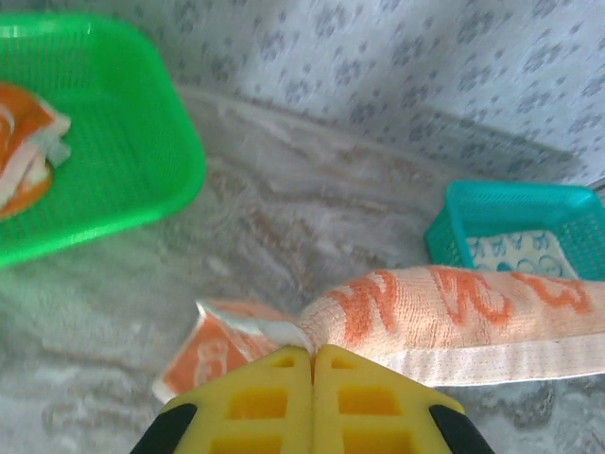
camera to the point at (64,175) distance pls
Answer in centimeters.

Maybe 43.2 centimeters.

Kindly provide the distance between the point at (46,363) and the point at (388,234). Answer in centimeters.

Looks like 45.7 centimeters.

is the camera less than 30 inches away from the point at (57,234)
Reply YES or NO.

YES.

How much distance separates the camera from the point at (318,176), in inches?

I'd estimate 22.6 inches.

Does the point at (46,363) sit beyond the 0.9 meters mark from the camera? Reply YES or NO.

NO.

